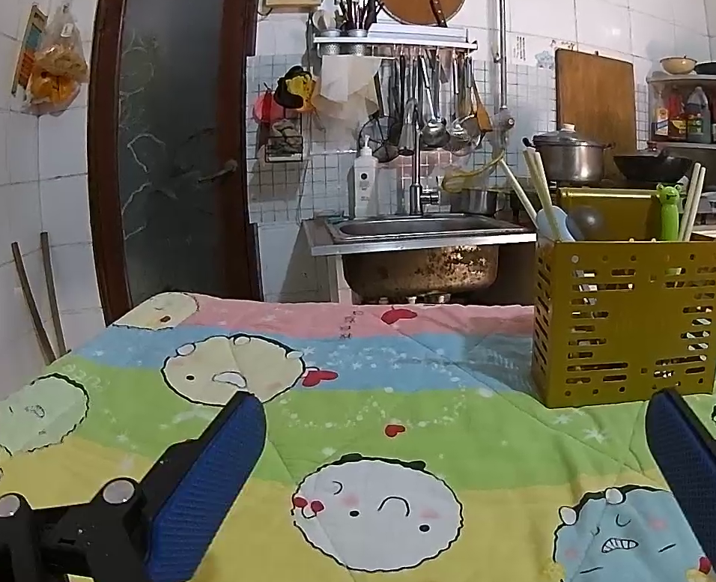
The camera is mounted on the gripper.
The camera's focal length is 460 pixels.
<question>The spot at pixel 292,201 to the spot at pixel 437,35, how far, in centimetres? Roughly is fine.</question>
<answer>80 cm</answer>
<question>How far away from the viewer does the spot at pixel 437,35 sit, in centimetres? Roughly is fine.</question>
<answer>149 cm</answer>
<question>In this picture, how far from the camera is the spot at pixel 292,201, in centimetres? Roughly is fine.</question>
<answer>161 cm</answer>
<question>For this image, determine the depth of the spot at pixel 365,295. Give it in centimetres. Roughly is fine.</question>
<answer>128 cm</answer>
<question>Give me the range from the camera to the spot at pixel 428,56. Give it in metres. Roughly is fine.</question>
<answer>1.50 m</answer>
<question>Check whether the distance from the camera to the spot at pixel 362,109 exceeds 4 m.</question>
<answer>no</answer>
